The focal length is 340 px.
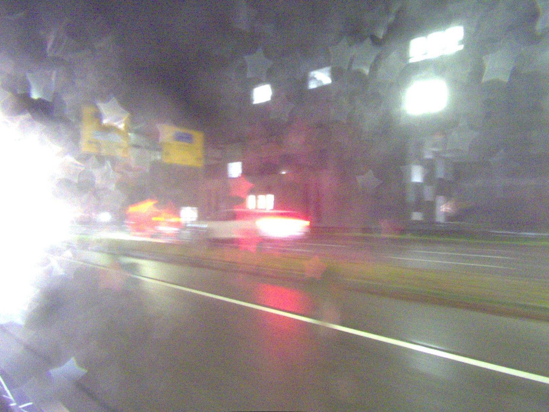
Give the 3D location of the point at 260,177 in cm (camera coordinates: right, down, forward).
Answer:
(-155, -300, 3707)

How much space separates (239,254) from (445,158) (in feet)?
114

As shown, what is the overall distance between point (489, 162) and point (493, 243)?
27.5 meters

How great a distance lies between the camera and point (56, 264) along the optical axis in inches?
384

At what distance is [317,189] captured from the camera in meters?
32.6

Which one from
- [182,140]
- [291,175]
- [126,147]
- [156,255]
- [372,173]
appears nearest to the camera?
[156,255]

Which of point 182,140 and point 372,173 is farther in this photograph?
point 372,173

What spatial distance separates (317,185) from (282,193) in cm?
430

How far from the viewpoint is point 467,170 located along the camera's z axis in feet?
134

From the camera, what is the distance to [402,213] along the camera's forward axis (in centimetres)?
2766

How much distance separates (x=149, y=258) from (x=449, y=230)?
74.2ft

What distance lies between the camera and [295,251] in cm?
1075

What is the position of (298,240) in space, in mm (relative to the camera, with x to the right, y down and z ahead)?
(752, 1060, 10860)

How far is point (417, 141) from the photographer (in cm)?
2872

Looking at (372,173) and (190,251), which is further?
(372,173)

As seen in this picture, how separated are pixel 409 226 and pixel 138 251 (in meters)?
22.3

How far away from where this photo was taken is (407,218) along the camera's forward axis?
90.2ft

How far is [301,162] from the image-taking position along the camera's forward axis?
111ft

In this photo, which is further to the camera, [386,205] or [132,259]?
[386,205]

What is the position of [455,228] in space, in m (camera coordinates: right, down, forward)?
(13.25, 1.60, 25.31)

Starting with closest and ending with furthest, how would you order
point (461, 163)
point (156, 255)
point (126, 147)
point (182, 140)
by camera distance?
point (156, 255) < point (126, 147) < point (182, 140) < point (461, 163)

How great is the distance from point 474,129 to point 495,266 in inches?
766

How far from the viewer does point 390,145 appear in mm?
28348
